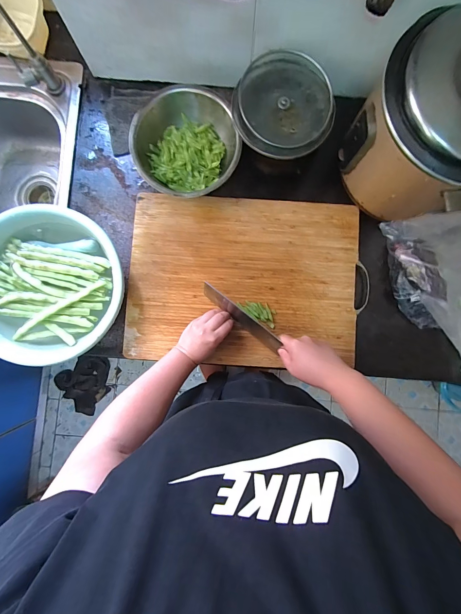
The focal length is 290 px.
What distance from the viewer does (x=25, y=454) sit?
114.8 cm

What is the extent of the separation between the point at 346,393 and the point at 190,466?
0.24 meters

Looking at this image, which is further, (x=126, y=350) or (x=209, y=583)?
(x=126, y=350)

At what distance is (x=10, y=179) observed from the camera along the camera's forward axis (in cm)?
76.1

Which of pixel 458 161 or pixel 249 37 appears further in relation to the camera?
pixel 249 37

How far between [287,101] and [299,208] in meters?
0.18

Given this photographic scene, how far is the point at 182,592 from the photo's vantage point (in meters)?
0.17

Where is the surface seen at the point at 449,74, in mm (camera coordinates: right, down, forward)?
(287, -304, 376)

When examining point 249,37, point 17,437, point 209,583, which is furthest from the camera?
point 17,437

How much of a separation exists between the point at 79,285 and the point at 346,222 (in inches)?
20.66

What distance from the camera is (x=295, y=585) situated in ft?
0.58

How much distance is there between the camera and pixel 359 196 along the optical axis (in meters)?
0.54

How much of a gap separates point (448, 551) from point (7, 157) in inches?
42.55

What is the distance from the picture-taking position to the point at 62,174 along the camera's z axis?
60.2 centimetres

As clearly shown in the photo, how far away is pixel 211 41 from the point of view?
515 millimetres

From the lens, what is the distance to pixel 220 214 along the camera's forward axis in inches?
22.64

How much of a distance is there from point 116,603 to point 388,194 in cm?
58.7

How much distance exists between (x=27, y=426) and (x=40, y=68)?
3.981 ft

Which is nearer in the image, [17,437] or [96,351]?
[96,351]

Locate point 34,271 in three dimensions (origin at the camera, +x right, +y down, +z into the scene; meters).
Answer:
(-0.359, -0.065, 0.527)

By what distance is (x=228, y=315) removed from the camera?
1.702 feet

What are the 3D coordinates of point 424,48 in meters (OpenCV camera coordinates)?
(0.257, -0.343, 0.381)

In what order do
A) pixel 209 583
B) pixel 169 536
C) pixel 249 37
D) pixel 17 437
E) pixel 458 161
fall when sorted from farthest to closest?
pixel 17 437 > pixel 249 37 > pixel 458 161 > pixel 169 536 > pixel 209 583
